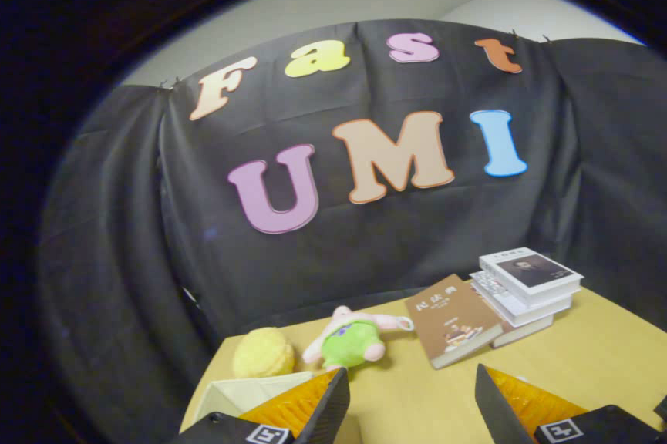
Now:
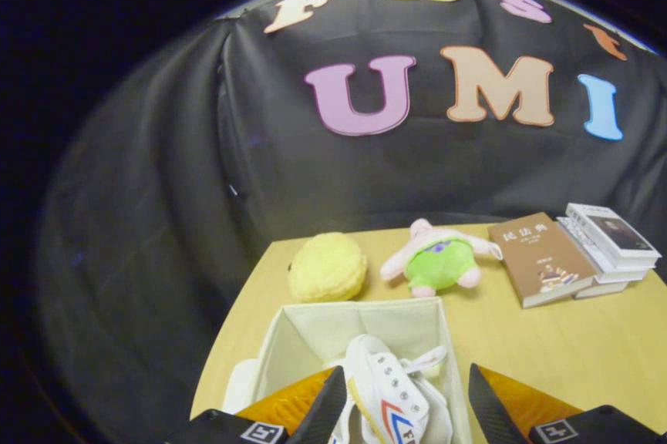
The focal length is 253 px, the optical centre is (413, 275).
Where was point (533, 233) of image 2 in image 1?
[443, 297]
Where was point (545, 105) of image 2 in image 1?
[441, 162]
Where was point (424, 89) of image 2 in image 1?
[327, 176]
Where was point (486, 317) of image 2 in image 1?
[399, 384]
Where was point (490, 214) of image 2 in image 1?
[416, 286]
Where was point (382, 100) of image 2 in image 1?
[294, 195]
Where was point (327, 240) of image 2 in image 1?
[259, 333]
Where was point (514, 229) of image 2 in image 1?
[426, 297]
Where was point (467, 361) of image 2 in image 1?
[383, 421]
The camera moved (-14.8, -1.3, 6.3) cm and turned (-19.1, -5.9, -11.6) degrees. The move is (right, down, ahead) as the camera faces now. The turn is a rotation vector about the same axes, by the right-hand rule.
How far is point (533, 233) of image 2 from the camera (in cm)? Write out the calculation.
In image 1: (443, 297)
Lens distortion: too large to triangulate
Depth by eye ≈ 57.9 cm
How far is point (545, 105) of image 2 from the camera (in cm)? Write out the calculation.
In image 1: (441, 162)
Lens distortion: too large to triangulate
Depth by eye ≈ 53.7 cm
